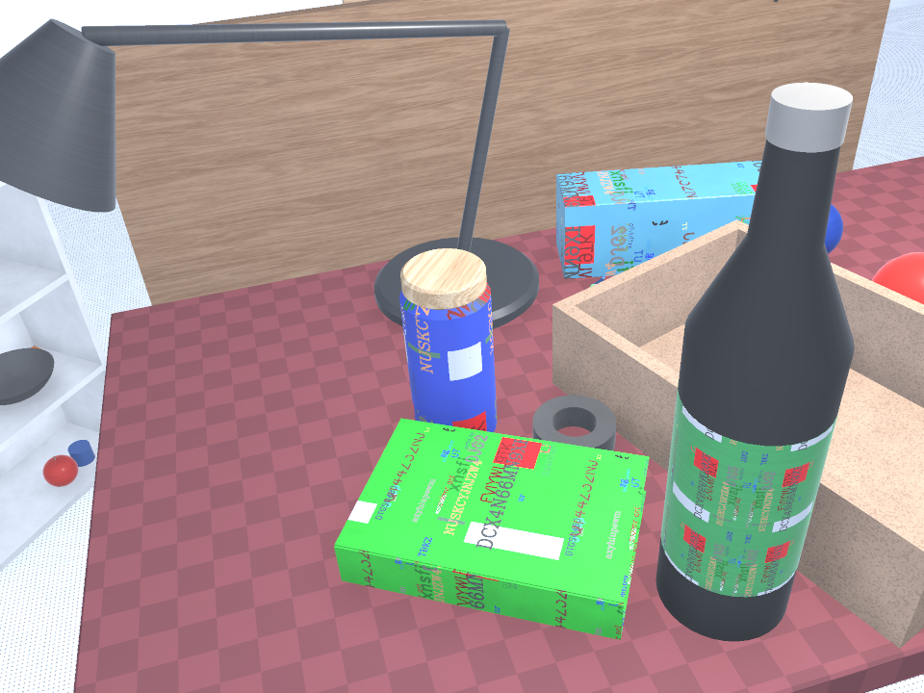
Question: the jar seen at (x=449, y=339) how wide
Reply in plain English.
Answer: The estimated width of the jar seen at (x=449, y=339) is 6 cm.

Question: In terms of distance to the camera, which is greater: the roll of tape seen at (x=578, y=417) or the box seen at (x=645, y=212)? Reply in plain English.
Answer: Looking at the roll of tape seen at (x=578, y=417) and the box seen at (x=645, y=212), the one further back is the box.

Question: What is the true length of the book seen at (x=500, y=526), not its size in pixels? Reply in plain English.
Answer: Along its longest axis, the book seen at (x=500, y=526) measures 17 cm.

